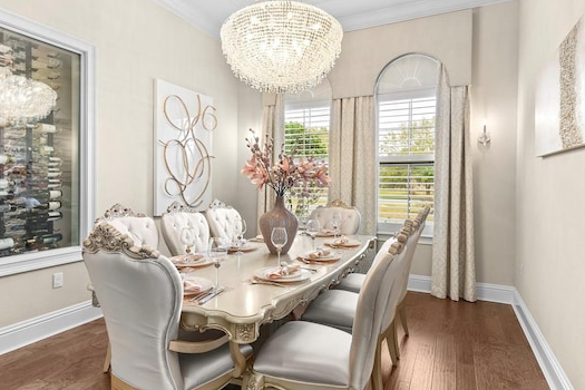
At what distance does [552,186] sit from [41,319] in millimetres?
3790

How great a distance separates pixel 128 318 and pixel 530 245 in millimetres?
3150

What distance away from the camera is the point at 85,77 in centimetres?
317

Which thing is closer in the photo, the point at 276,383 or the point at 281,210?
the point at 276,383

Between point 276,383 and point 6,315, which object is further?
point 6,315

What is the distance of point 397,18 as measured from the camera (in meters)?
4.41

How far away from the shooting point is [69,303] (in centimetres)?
313

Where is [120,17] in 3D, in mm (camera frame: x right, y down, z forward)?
(-1606, -1662, 3468)

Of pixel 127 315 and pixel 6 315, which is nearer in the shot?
pixel 127 315

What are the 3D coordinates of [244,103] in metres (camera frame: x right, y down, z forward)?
(-0.68, -1.30, 5.36)

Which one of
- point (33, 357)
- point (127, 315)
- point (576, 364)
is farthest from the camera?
point (33, 357)

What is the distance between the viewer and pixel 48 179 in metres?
2.96

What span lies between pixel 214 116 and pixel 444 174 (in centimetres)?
279

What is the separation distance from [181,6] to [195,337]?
3648mm

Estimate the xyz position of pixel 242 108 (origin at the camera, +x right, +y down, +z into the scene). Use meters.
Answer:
(-0.72, -1.23, 5.37)

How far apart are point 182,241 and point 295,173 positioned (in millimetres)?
1027

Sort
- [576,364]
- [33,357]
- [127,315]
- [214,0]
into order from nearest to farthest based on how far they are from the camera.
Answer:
[127,315] < [576,364] < [33,357] < [214,0]

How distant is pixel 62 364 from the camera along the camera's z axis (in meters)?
2.50

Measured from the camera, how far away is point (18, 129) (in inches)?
107

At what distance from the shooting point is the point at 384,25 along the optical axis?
4.50m

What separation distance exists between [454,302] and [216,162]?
3.16 m

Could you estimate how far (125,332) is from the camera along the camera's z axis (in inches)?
60.2

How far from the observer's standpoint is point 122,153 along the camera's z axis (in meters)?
3.53
